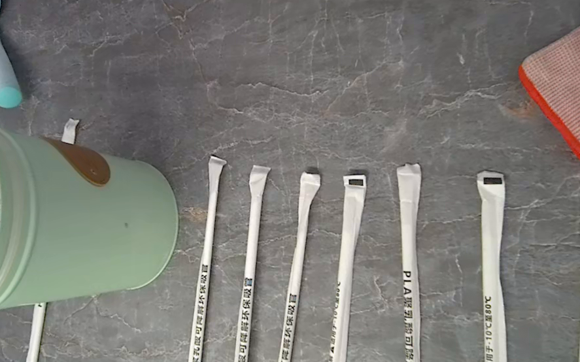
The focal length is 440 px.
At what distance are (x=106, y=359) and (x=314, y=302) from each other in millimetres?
199

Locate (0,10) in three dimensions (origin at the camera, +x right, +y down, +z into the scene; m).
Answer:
(-0.323, -0.177, 0.474)

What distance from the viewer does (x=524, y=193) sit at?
27.5 cm

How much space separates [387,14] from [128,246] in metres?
0.239

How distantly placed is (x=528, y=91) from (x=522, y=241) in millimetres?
84

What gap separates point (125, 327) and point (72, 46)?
0.858ft

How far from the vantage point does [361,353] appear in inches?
11.68

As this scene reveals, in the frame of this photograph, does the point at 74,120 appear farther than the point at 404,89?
Yes

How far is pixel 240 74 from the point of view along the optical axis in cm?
35.4

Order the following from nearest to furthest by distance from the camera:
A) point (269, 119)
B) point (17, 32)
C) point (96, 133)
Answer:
1. point (269, 119)
2. point (96, 133)
3. point (17, 32)

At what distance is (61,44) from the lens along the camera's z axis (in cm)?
43.3

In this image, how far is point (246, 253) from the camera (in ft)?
1.085

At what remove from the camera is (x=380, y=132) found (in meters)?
0.310

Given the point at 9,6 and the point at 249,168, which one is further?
the point at 9,6

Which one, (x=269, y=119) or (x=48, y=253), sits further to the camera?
(x=269, y=119)

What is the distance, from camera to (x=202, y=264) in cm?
34.4

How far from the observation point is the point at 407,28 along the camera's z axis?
311 mm

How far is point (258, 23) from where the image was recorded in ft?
1.159

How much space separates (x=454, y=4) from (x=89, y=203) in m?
0.267

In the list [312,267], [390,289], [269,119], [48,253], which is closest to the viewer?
[48,253]

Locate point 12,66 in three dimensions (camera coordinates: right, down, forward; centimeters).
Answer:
(-29.9, -11.5, 45.6)

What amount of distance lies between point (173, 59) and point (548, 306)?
0.322 metres

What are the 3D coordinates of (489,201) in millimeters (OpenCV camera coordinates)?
(121, 12, 278)
